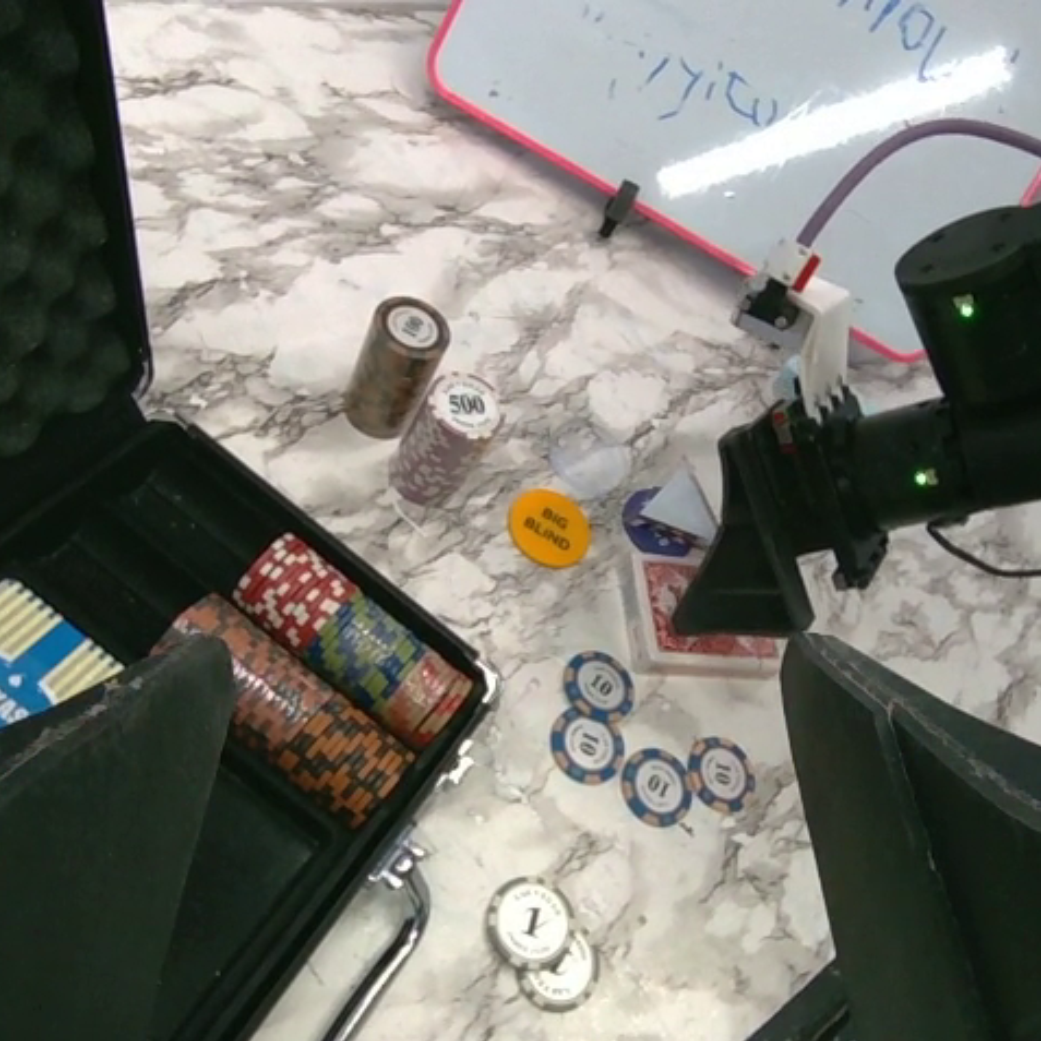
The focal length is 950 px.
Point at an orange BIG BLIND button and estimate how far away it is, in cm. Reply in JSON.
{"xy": [551, 533], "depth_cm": 52.9}
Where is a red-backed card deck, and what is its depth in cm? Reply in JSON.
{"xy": [647, 609], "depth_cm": 53.0}
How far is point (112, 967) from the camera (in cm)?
10.7
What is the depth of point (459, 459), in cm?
47.1
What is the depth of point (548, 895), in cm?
42.5
